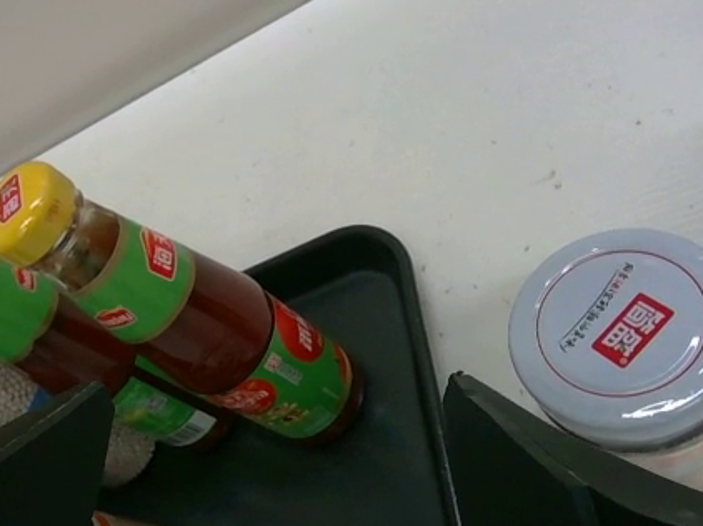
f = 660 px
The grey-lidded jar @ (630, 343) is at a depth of 17.8 centimeters.
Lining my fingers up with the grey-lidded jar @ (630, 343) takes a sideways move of 9.6 centimeters right.
